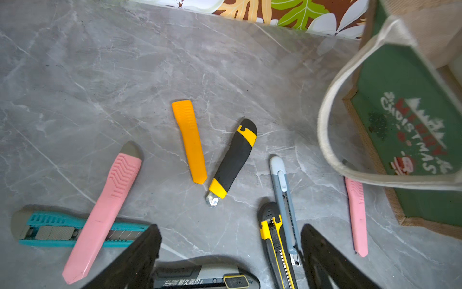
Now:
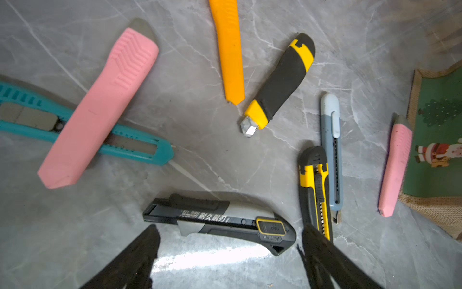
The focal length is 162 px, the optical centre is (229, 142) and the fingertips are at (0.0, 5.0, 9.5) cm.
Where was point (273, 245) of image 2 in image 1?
out of view
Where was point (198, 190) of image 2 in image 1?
[178, 260]
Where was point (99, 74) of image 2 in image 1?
[101, 189]
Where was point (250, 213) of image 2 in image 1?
[218, 273]
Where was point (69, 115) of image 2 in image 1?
[82, 225]
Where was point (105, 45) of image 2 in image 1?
[106, 165]
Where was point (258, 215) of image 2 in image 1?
[225, 273]
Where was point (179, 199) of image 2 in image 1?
[161, 272]
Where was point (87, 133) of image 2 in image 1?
[94, 237]
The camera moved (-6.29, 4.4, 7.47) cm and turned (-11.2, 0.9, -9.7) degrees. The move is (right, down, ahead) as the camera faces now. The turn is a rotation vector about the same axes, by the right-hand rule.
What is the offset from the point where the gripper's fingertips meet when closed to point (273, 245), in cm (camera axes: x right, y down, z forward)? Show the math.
In image 1: out of view, so can't triangulate
Depth by eye ~ 17.0 cm
Right of the camera ~ 4.6 cm
Down from the camera ~ 10.1 cm
Offset = (right, down, depth) - fingertips = (4.6, 10.1, 17.0) - (0.0, 5.0, 9.5) = (4.6, 5.1, 7.5) cm
If I closed now, would that point be between the fingertips? no
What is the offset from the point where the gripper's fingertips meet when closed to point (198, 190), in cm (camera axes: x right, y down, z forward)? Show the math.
In image 1: (178, 260)
Lens distortion: small
With the camera's turn undone = (178, 260) rotated by (11.2, -0.9, 9.7) degrees = (166, 209)
Disparity in x = 166 - 198 = -32 px
Pixels from centre = 166 - 229 = -63 px
Depth = (focal length * move right - pixels from centre * move ahead) / disparity = (162 * (-6.29) - (-63) * 7.47) / (-32) = (-1018.98 - (-470.61)) / (-32) = -548.37 / (-32) = 17.1 cm
Right of the camera ~ -3.3 cm
Down from the camera ~ 4.7 cm
Offset = (right, down, depth) - fingertips = (-3.3, 4.7, 17.1) - (0.0, 5.0, 9.5) = (-3.3, -0.3, 7.6) cm
If I closed now, would that point be between the fingertips? no
